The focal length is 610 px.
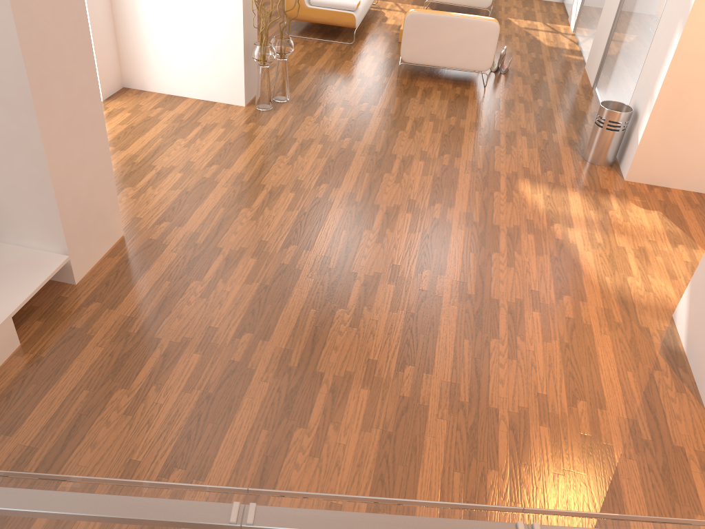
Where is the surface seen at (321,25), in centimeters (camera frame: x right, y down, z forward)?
(-38, -293, 749)

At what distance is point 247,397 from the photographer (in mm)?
2667

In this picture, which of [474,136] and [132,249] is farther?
[474,136]

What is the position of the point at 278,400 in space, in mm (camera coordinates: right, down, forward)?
(-323, 594, 2668)

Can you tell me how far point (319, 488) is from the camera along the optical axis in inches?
91.9

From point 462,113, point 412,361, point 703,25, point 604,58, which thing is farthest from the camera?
point 604,58

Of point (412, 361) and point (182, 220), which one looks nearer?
point (412, 361)

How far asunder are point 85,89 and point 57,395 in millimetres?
1444

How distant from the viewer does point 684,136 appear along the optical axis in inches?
175

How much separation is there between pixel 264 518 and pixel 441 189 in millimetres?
3257

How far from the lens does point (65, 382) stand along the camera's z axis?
2652mm

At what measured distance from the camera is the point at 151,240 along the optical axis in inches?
140

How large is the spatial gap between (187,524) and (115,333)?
5.65ft

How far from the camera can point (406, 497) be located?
2335 millimetres

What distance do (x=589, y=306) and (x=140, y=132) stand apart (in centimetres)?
345

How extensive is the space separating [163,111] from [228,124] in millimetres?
586

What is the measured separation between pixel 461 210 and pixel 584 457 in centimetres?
198

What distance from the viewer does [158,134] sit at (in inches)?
184

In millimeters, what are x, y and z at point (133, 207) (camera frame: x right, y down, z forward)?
(-1373, -356, 3823)

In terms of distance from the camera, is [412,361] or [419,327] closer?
[412,361]

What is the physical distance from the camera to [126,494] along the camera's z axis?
1438mm

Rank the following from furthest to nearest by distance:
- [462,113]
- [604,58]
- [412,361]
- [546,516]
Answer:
[604,58] → [462,113] → [412,361] → [546,516]

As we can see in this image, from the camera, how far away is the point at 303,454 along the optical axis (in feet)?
8.04
